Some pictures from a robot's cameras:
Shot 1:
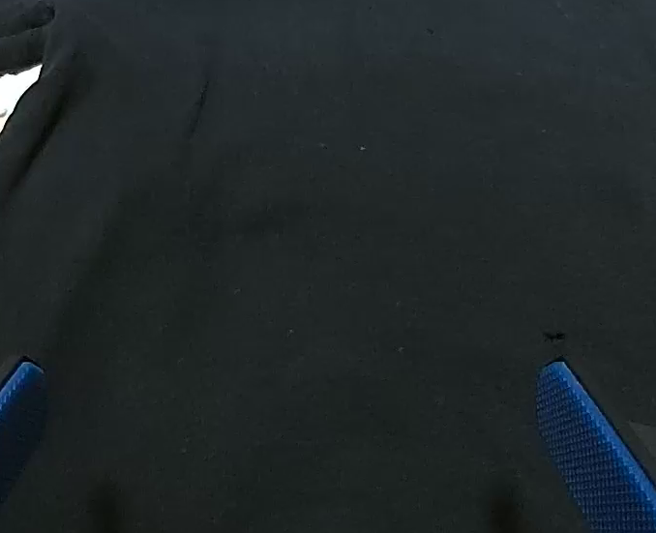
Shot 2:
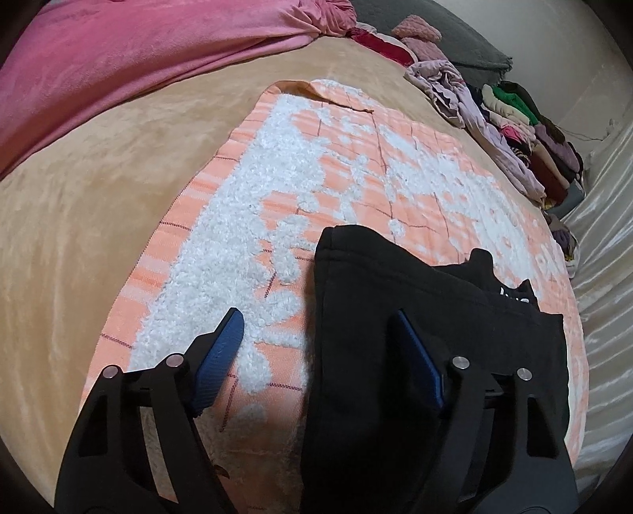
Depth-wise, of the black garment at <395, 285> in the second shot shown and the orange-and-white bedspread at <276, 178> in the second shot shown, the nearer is the black garment.
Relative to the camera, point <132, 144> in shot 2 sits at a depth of six inches.
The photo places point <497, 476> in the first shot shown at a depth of six inches.
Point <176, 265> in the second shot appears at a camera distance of five inches.
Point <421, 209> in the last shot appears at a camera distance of nine inches.
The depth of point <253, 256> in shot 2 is five inches.
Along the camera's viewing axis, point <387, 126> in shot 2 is thirteen inches out.
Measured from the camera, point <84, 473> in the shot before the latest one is five inches away.
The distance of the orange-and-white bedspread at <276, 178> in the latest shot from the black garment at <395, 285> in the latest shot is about five inches.
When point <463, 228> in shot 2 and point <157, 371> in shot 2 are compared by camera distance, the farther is point <463, 228> in shot 2.
